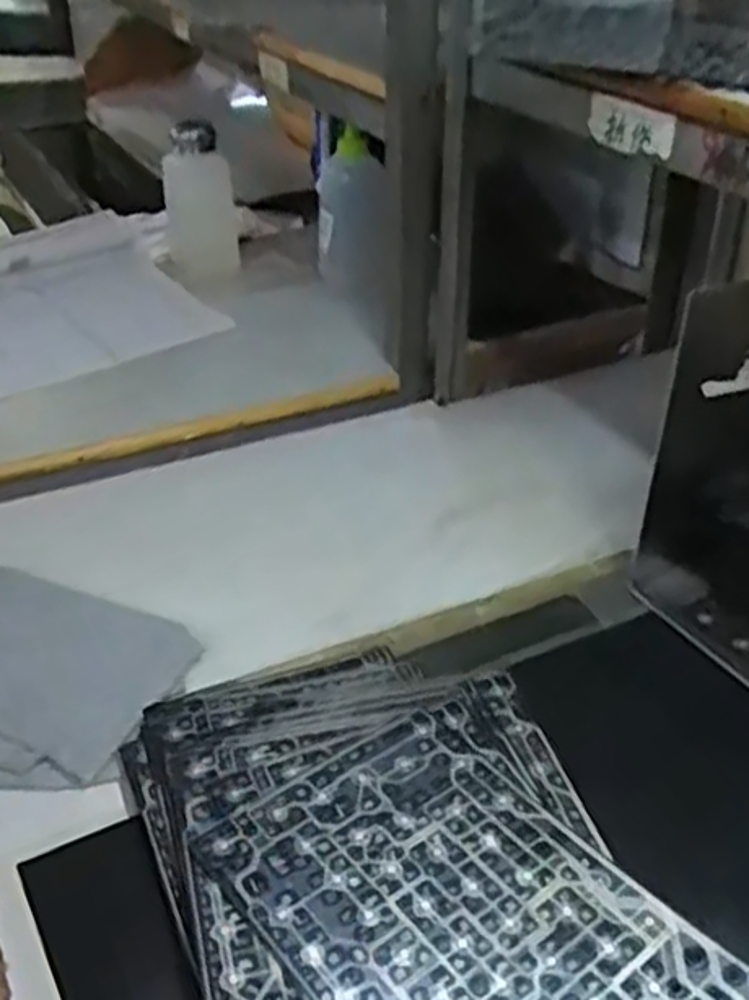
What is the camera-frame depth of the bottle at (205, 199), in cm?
92.2
